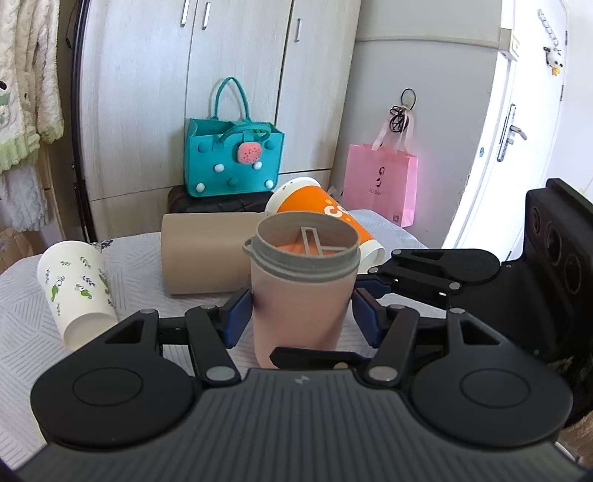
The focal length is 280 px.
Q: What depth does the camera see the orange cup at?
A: 12.3in
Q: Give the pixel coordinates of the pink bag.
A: (x=380, y=185)
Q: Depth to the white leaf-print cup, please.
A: 6.0in
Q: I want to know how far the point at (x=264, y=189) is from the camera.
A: 34.2in
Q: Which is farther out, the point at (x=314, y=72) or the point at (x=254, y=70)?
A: the point at (x=314, y=72)
